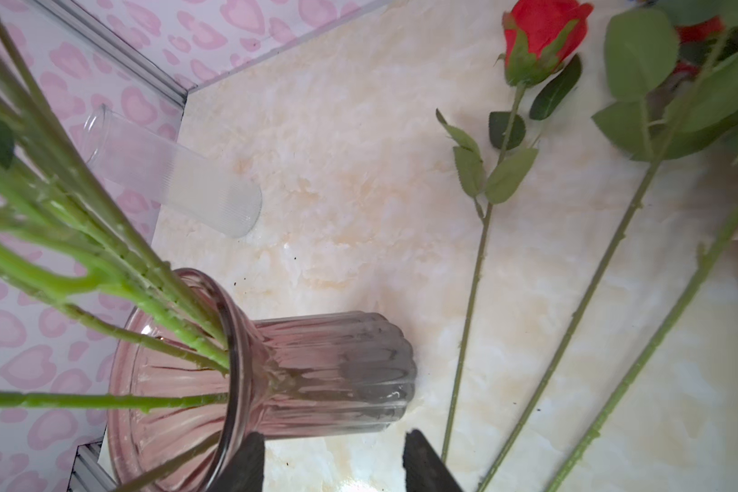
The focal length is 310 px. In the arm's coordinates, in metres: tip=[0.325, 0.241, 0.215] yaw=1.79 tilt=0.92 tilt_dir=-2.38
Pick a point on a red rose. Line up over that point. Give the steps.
Red rose: pixel (544, 37)
Going straight down, the gripper lands at: (463, 397)
Error right in the image ≈ 0.100 m
Error up in the image ≈ 0.254 m
Image right, in the arm's axes = (cos(yaw), sin(yaw)) = (cos(1.79), sin(1.79)) = (-0.217, 0.976)
Image up, in the arm's axes = (-sin(yaw), cos(yaw)) = (-0.976, -0.217)
Move = error right · image right + error up · image up = 0.100 · (-0.217, 0.976) + 0.254 · (-0.976, -0.217) = (-0.270, 0.042) m
New position = tip + move = (0.325, 0.241) + (-0.270, 0.042) = (0.055, 0.283) m
Length of the move = √((-0.270)² + 0.042²) = 0.273 m
Already lined up (within 0.02 m)? 0.273 ≥ 0.02, so no
